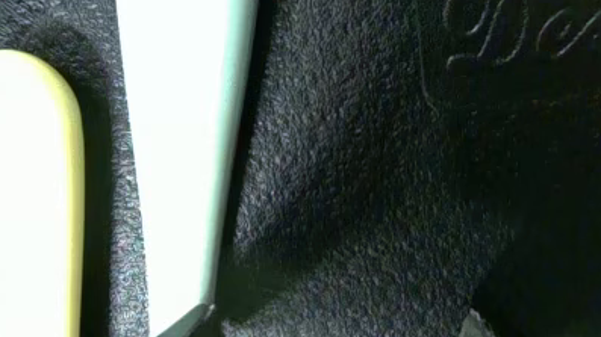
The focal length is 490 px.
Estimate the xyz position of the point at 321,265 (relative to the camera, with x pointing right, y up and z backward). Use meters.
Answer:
(0.004, -0.019, -0.098)

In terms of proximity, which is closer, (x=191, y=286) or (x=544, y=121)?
(x=544, y=121)

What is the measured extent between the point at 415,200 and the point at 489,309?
0.027m

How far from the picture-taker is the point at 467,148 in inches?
3.32

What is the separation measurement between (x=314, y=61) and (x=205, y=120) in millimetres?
22

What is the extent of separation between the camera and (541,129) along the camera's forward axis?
0.081 metres

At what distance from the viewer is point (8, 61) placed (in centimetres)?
8.8

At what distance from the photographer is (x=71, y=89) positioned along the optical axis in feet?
0.306

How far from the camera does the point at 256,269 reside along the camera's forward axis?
0.100 metres

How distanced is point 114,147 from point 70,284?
2.9 centimetres

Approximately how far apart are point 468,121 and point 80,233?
0.076 metres

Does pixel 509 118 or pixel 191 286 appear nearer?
pixel 509 118

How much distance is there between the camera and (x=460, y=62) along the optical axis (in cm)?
7.9

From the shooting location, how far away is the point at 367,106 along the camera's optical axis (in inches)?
3.35

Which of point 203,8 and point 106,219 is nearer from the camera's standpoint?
point 203,8

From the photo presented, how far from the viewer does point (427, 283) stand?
0.095 metres

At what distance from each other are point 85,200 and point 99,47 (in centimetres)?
3.1

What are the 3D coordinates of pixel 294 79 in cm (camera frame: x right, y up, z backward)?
(-0.1, 1.6, -8.6)

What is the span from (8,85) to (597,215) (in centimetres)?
10.6

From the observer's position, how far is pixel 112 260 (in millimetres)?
105

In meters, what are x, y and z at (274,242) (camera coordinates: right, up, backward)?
(-0.005, -0.014, -0.097)
